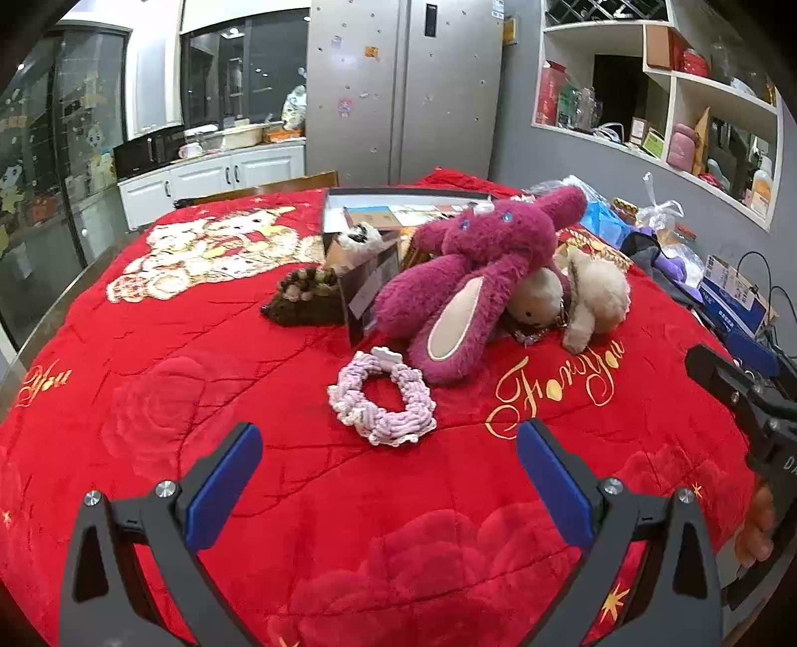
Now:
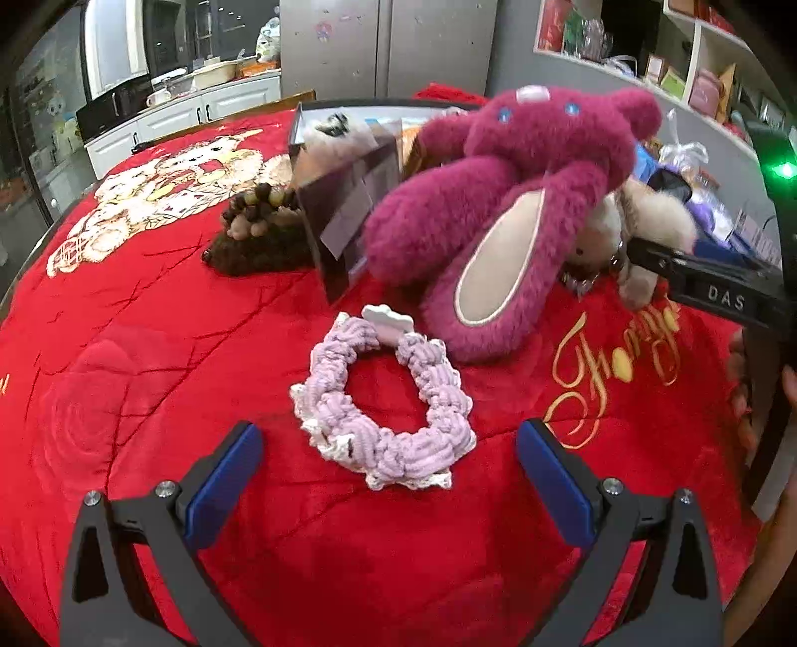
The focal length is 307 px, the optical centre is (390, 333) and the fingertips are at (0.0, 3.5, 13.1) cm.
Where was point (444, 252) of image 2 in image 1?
[421, 317]
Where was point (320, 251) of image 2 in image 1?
[348, 313]
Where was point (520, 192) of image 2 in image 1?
[470, 278]
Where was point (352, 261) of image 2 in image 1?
[367, 321]
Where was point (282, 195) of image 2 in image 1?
[323, 276]
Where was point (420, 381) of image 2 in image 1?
[403, 390]
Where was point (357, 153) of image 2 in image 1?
[372, 253]
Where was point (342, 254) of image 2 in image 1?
[361, 316]
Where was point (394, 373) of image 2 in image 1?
[389, 387]
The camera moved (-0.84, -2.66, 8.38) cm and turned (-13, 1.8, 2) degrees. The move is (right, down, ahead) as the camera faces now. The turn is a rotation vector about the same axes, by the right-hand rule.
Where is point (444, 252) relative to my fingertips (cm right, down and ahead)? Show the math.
Same point in image 1: (421, 317)
Lens distortion: small
With the camera's turn undone = (421, 317) rotated by (13, -1.8, -2) degrees = (410, 244)
Disparity in x = 410 - 444 = -34 px
Pixels from centre = 410 - 390 = 20 px
Depth = (focal length * move right - pixels from centre * move ahead) / disparity = (307 * (-0.84) - 20 * 8.38) / (-34) = (-257.88 - 167.6) / (-34) = -425.48 / (-34) = 12.5 cm
Right of the camera = (x - centre x) * depth / focal length = (444 - 390) * 12.5 / 307 = 2.2 cm
Down from the camera = (y - centre y) * depth / focal length = (252 - 333) * 12.5 / 307 = -3.3 cm
From the fingertips = (right, down, depth) - fingertips = (2.2, -3.3, 12.5) - (0.0, 3.5, 13.1) = (2.2, -6.8, -0.6) cm
Between the fingers? no
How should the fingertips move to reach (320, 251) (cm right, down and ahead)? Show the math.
Same point in image 1: (348, 313)
Lens distortion: too large to triangulate
Depth by eye: about 12.3 cm
Right of the camera: about -3.0 cm
Down from the camera: about -3.4 cm
From the fingertips = (right, down, depth) - fingertips = (-3.0, -3.4, 12.3) - (0.0, 3.5, 13.1) = (-3.0, -6.9, -0.8) cm
Between the fingers? no
